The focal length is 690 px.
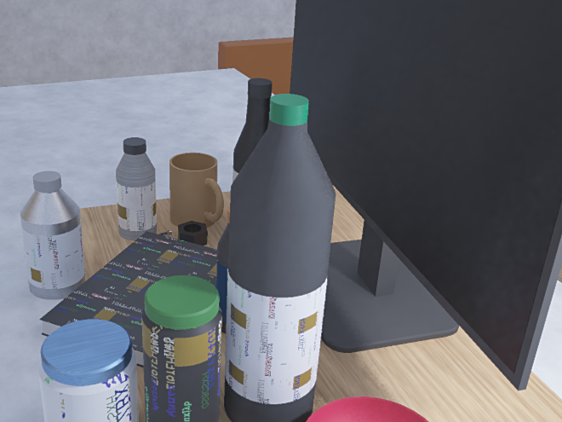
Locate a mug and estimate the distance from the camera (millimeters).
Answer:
(194, 189), 957 millimeters

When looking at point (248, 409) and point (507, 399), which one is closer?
point (248, 409)

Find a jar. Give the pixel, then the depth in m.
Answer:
(88, 375), 0.569 m

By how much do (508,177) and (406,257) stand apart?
0.660 ft

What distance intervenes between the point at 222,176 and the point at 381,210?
1.401ft

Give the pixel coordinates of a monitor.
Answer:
(455, 157)

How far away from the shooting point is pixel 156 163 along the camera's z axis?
1.19 metres

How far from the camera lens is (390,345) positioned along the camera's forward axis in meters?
0.77

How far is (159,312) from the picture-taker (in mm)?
563

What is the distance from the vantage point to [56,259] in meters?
0.79

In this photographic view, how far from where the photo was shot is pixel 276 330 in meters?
0.59

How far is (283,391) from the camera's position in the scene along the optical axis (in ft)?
2.04

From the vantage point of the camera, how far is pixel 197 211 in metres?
0.97

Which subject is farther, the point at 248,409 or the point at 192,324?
the point at 248,409

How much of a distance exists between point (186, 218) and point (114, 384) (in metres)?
0.42

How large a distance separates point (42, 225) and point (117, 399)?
261mm

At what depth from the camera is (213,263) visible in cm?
87.1

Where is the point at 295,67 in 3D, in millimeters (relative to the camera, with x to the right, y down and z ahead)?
(22, -208, 1007)

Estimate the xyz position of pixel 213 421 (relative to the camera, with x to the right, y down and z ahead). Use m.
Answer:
(-0.062, 0.191, 0.631)

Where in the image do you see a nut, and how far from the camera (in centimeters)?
[193, 233], 93.6 centimeters
